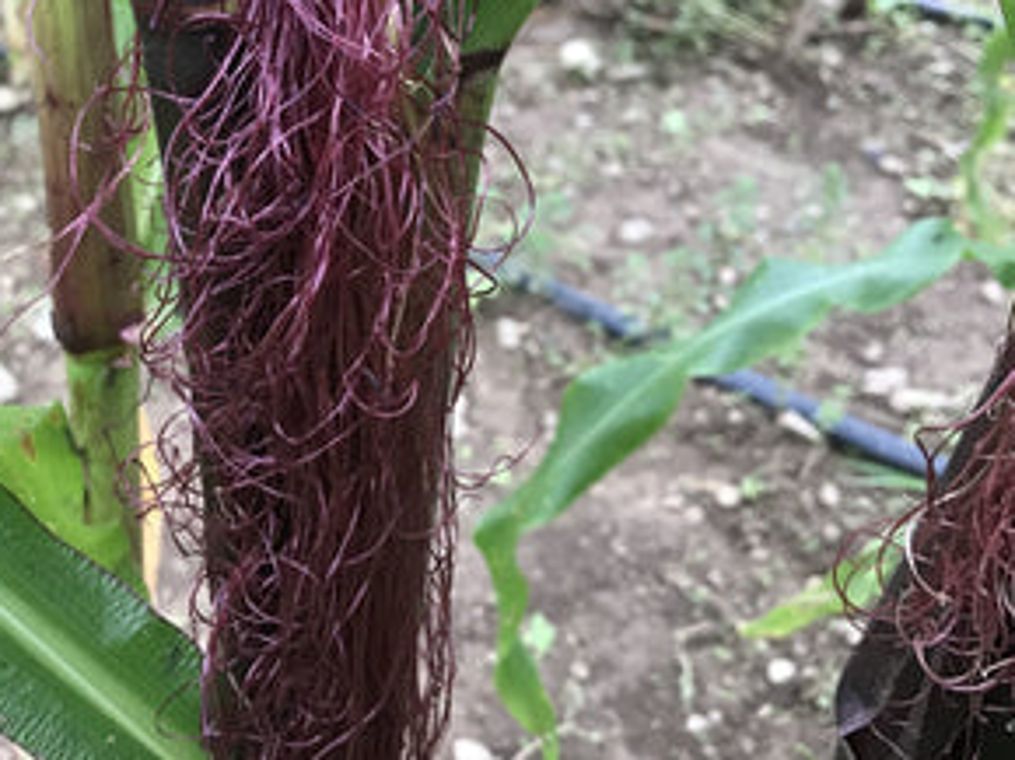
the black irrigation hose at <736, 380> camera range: 95 cm
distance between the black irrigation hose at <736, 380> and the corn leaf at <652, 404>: 29 cm
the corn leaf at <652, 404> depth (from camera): 67 cm
